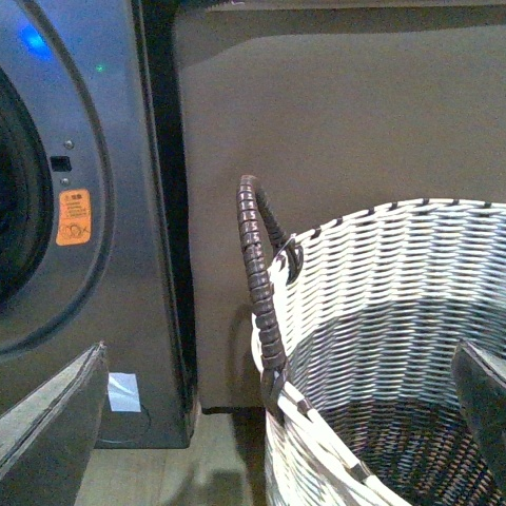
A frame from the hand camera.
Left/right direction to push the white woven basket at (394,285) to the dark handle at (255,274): left.
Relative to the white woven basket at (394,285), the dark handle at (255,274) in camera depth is closer.
